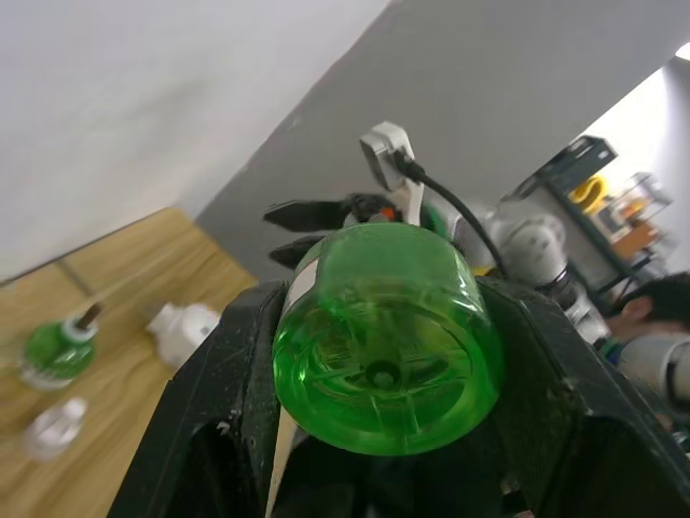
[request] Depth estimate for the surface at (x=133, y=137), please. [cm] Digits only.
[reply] 31.1
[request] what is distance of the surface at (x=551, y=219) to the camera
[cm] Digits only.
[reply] 36.5
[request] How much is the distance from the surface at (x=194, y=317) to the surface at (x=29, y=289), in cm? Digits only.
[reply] 13.2
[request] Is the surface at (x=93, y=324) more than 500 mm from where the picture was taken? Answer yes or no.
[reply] No
